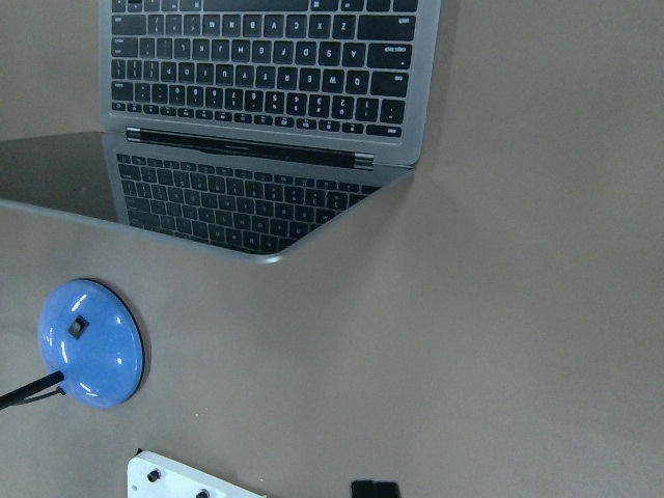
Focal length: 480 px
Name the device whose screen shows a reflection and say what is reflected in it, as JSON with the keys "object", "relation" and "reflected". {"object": "laptop", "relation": "keyboard is next to the screen, joined by a hinge", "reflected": "keyboard"}
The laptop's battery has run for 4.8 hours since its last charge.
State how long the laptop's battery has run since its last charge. The laptop's battery has run for 4.8 hours since its last charge.
How far is the spot at (x=245, y=211) from me, looking through this camera? (in cm) Around 22.0 centimeters.
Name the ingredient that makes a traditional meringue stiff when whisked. Egg whites
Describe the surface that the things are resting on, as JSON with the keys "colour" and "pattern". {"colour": "greyish brown", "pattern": "plain"}
Would you say the laptop @ (x=271, y=74) is behind the spot at (x=10, y=129), depth-wise, from the camera's view? Write 1 for yes and 0 for no. 0
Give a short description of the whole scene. An open laptop with a black keyboard sits at the top left of a plain greyish-brown surface, with its keys mirrored in the dark screen. Below it is a shiny blue round object with a dark stem, and part of a white piece with dark knobs shows at the bottom edge. The right side of the surface is mostly empty.
